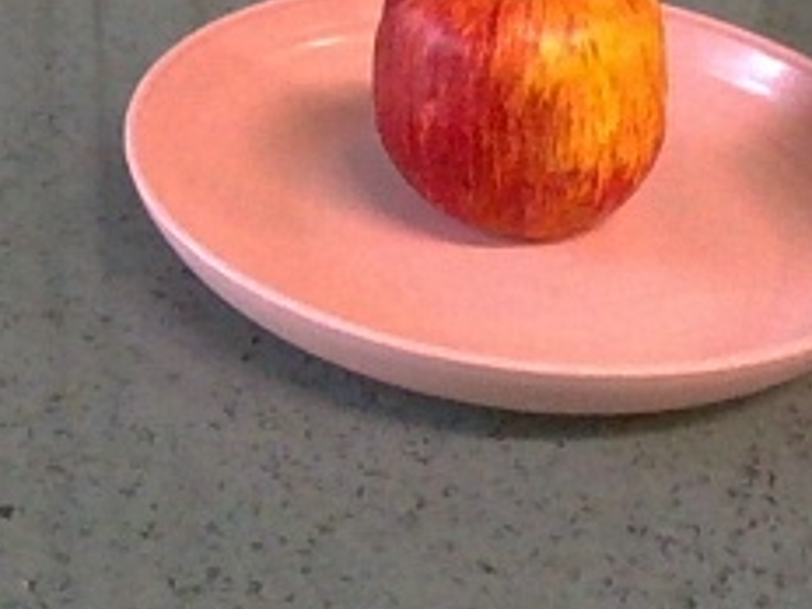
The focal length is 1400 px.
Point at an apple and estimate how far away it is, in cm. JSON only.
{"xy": [523, 47], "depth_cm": 30.5}
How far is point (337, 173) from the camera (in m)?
0.370
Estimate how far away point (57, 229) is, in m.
0.355
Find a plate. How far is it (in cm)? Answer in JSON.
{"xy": [778, 232], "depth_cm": 34.4}
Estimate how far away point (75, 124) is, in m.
0.404
